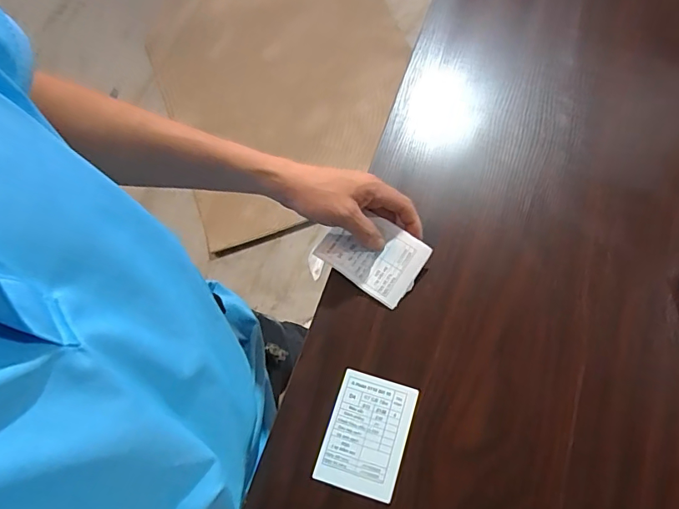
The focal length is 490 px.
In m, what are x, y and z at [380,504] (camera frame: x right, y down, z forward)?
(0.038, 0.230, 0.444)

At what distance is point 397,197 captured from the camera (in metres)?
0.508

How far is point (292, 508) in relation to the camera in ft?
1.459

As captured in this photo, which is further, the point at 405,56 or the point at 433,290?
the point at 405,56

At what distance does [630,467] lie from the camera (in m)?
0.444

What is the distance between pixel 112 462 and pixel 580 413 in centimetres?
42.1

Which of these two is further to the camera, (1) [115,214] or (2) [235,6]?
(2) [235,6]

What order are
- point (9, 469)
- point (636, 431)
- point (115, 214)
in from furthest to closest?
point (636, 431) > point (115, 214) > point (9, 469)

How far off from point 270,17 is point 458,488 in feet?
7.200

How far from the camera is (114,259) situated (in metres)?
0.326

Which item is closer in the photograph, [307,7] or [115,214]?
[115,214]

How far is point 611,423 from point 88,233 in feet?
1.595

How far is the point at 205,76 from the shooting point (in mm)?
2159

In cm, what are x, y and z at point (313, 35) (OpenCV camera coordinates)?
(-10.9, -95.5, 212.9)

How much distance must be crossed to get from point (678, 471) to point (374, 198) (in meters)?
0.392

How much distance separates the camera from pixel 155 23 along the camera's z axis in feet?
7.236

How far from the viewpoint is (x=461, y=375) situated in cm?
49.5

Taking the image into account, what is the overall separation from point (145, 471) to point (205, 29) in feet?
7.413

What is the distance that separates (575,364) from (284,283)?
118.5 centimetres

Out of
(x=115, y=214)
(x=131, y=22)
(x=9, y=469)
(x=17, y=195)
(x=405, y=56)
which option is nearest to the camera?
(x=9, y=469)

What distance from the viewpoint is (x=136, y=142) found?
0.465 meters

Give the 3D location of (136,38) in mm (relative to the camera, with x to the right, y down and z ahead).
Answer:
(-878, -941, 2189)

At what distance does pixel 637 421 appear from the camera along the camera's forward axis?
0.461 metres
